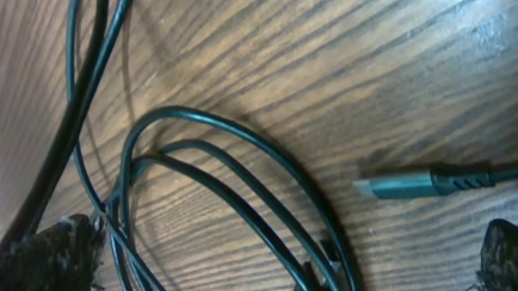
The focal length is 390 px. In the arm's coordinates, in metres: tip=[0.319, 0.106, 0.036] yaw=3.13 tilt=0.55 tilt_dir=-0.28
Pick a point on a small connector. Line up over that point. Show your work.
Small connector: at (446, 179)
Going straight down, the gripper lands at: (363, 166)
Error right in the picture ≈ 0.027 m
Error up in the picture ≈ 0.005 m (measured in the arm's xy plane; from this camera angle, the point appears below the landing spot)
Picture right, in the arm's axes = (cos(yaw), sin(yaw)) = (cos(3.13), sin(3.13)) = (-1.000, 0.012)
Picture up, in the arm's axes = (-sin(yaw), cos(yaw)) = (-0.012, -1.000)
Move = error right * picture right + error up * picture up = 0.027 * (-1.000, 0.012) + 0.005 * (-0.012, -1.000) = (-0.027, -0.005) m
New position = tip + move = (0.319, 0.106) + (-0.027, -0.005) = (0.292, 0.101) m
Length of the move = sqrt((-0.027)^2 + (-0.005)^2) = 0.027 m
Lined up before the move (within 0.02 m)? 0.027 >= 0.02, so no
